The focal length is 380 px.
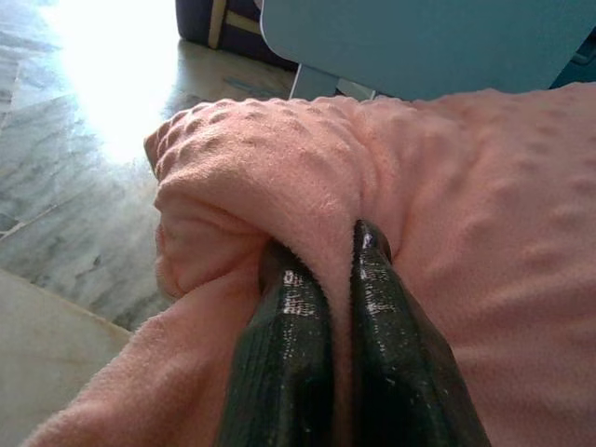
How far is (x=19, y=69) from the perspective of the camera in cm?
111.0

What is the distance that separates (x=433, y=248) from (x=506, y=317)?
26 millimetres

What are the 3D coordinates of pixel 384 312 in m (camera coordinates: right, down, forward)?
(0.014, 0.015, 0.064)

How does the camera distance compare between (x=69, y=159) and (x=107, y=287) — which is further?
(x=69, y=159)

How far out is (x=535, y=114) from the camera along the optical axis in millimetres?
178

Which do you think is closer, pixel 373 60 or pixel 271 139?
pixel 271 139

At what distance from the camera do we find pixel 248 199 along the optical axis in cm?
9.0

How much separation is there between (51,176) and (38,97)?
0.364 metres

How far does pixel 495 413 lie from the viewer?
79mm

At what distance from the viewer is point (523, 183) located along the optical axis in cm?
12.4

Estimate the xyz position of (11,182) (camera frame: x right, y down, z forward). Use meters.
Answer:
(-0.594, -0.081, 0.774)

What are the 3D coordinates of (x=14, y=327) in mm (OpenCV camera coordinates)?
(-433, 160, 570)

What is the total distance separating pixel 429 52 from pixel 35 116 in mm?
987

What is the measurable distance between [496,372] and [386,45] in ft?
1.291

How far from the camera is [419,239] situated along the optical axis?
110 millimetres

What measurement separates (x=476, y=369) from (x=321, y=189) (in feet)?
0.174

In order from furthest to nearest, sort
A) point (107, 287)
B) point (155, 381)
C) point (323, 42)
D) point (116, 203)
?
point (116, 203) > point (107, 287) > point (323, 42) > point (155, 381)

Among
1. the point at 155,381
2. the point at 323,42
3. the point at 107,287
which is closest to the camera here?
the point at 155,381

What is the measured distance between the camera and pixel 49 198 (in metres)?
0.773

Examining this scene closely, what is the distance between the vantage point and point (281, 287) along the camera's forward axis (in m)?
0.068

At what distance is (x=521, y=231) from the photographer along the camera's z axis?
0.355 feet

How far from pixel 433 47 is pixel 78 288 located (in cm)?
65.3

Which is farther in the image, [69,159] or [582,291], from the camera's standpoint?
[69,159]
